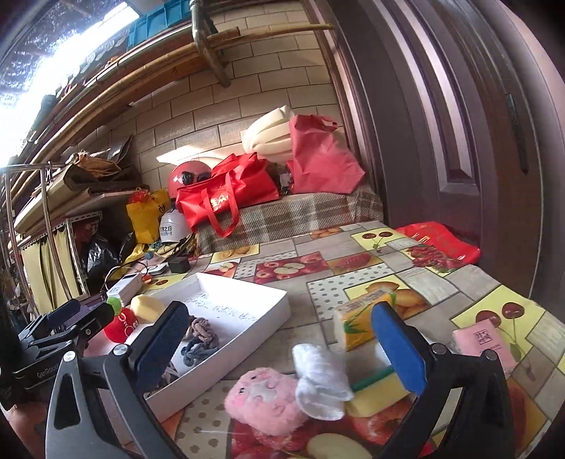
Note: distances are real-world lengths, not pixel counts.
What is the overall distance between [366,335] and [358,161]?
2.761ft

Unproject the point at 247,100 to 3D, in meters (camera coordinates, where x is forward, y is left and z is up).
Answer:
(1.017, 0.178, 0.771)

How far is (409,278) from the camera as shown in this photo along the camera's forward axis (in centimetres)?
31.8

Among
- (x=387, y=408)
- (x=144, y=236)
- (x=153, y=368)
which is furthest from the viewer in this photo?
(x=144, y=236)

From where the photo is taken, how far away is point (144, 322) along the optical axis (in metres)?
0.30

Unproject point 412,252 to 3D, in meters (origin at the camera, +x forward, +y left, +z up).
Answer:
(0.397, -0.279, -0.028)

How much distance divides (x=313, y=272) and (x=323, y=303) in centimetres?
11.8

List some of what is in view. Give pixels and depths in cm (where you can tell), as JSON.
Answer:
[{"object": "white tray", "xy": [247, 328]}, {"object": "yellow-green sponge", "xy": [378, 392]}, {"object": "white cloth", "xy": [321, 374], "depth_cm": 13.7}, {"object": "yellow tissue pack", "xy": [364, 321], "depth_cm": 20.9}, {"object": "pink pack", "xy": [484, 343]}, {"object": "pink plush toy", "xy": [265, 399], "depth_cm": 13.4}]

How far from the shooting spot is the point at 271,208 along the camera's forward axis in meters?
0.81

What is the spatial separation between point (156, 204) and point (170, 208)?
0.08 metres

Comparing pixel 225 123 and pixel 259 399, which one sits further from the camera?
pixel 225 123

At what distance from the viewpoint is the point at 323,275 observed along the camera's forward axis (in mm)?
416

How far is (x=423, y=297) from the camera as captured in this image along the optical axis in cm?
26.0

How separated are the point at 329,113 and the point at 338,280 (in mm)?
1010

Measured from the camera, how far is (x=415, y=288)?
0.937 ft

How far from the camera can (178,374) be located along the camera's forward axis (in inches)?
7.82

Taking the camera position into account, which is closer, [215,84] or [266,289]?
[266,289]

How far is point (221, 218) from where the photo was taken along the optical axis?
811mm
